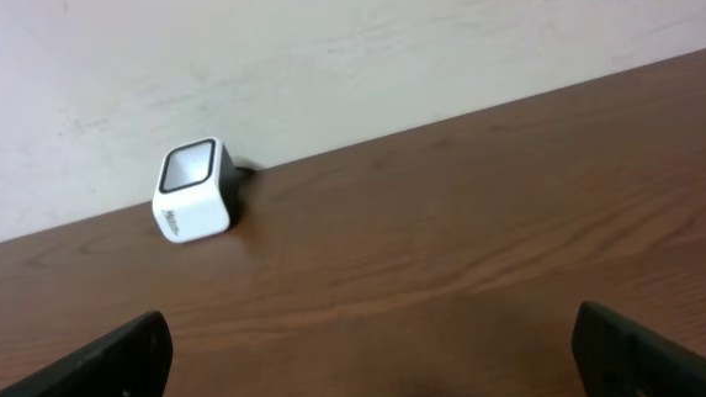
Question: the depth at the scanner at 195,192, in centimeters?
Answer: 47.4 centimeters

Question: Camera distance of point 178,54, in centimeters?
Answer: 54.5 centimeters

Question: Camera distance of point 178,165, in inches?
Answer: 20.4 inches

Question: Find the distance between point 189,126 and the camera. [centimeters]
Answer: 59.5 centimeters

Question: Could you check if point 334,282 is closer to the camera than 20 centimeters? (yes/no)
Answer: No

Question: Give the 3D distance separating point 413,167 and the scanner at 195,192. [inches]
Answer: 10.4 inches

